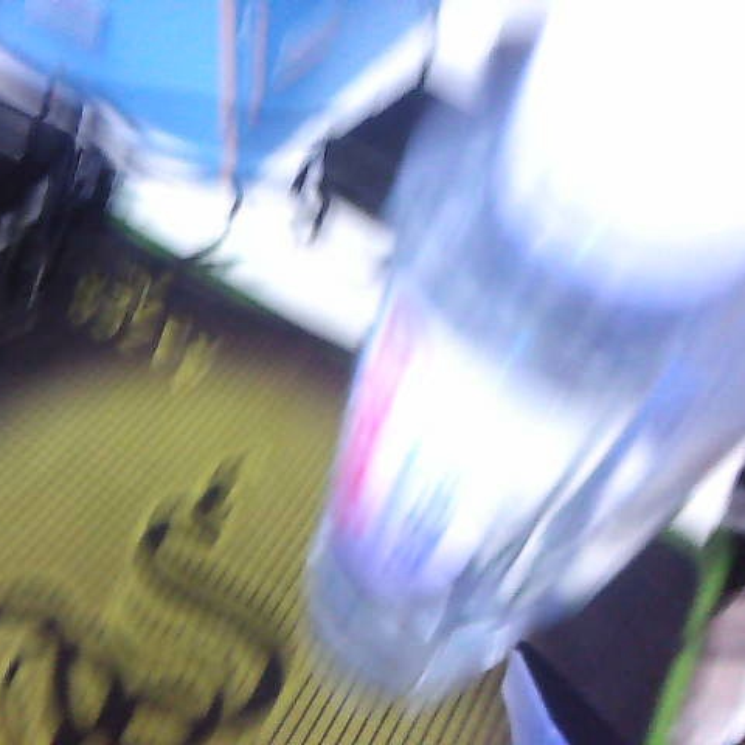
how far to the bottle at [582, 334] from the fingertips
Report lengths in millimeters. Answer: 60
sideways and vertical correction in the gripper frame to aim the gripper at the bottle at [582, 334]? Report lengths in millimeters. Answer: right: 40, up: 43
